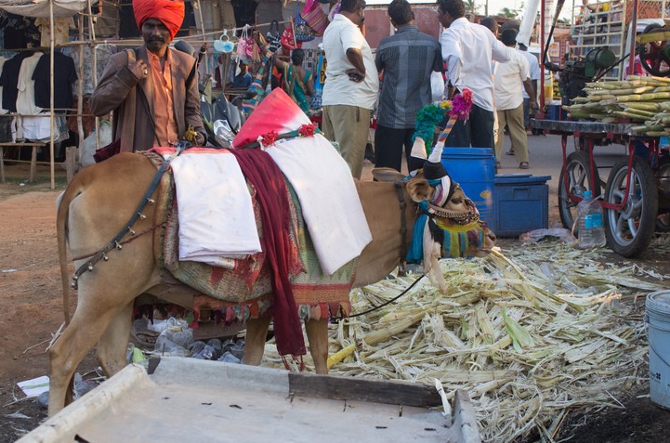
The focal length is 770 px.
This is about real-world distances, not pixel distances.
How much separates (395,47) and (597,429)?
15.6 ft

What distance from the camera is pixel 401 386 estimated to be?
102 inches

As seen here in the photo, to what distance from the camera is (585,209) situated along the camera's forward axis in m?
7.94

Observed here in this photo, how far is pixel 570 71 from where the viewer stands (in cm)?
936

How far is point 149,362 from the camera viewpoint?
268 cm

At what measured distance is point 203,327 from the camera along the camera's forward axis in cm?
531

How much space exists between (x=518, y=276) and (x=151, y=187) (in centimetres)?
325

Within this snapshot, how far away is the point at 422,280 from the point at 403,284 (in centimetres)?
16

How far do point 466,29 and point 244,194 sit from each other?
16.5 ft

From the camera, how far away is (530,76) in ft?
41.1

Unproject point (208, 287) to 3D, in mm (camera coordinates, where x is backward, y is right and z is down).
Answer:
(-3963, -649, 339)

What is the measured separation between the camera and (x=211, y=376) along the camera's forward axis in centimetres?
265

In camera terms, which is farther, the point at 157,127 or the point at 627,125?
the point at 627,125

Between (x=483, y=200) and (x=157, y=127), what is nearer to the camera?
(x=157, y=127)

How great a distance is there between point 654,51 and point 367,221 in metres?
5.60

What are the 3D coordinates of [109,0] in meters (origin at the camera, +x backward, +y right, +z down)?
(-16.10, -4.70, -4.60)

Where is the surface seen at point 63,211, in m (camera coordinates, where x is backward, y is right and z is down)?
(-3.96, -1.39, -0.05)

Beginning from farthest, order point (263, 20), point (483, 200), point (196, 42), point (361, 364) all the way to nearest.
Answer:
point (263, 20), point (196, 42), point (483, 200), point (361, 364)

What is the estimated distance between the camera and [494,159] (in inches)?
313

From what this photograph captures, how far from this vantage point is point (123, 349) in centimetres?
434

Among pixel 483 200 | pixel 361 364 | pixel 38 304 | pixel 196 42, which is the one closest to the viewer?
pixel 361 364

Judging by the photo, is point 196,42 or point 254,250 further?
point 196,42

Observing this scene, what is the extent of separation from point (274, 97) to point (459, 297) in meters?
2.09
